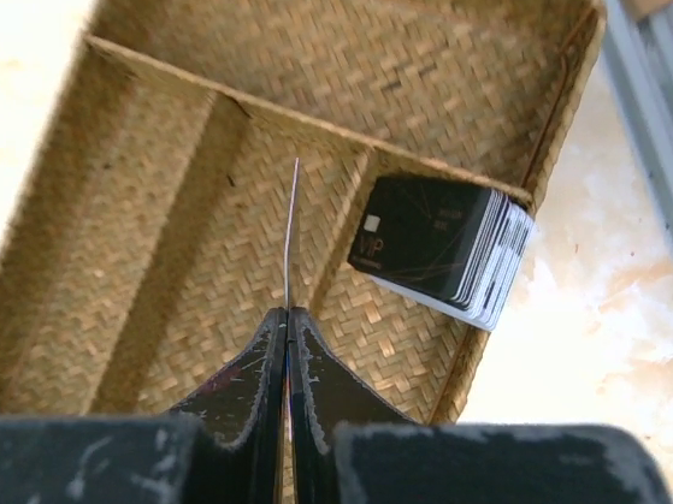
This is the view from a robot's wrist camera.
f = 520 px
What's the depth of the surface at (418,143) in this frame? roughly 30.8 cm
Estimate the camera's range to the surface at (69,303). roughly 32.5 cm
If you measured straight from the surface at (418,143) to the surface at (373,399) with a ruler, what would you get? roughly 24.3 cm
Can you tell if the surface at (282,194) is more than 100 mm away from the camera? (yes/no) yes
